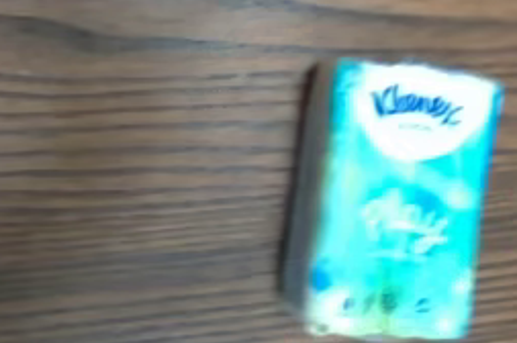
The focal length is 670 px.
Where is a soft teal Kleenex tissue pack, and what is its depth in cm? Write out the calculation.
Location: (401, 123)
Opposite edges: (370, 338), (409, 63)
Apparent span = √((409 − 370)² + (338 − 63)²) = 278 px
Real span ≈ 7.3 cm
Distance from the camera = focal length × real span ÷ apparent span = 670 × 7.3 ÷ 278 = 17.6 cm
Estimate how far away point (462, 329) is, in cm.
18.5
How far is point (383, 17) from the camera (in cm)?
20.3
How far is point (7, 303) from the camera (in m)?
0.181
